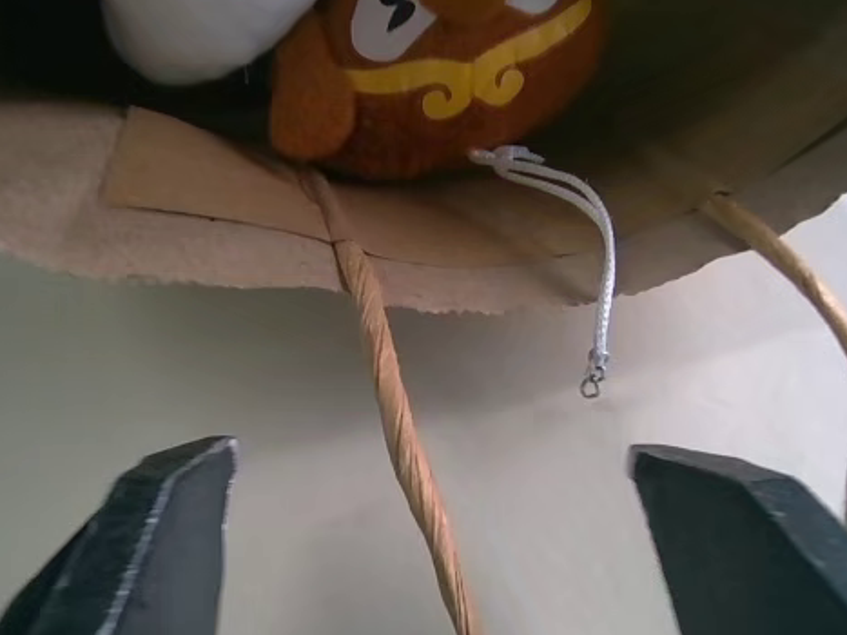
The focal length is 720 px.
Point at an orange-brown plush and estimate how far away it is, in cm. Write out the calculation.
Position in the image: (390, 87)
Edges: (276, 63), (595, 63)
Apparent size = 595 - 276 = 319 px
Real size ~ 7.1 cm
Depth = focal length * real size / apparent size = 720 * 7.1 / 319 = 16.0 cm
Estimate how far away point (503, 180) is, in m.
0.169
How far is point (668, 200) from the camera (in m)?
0.162
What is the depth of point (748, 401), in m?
0.170
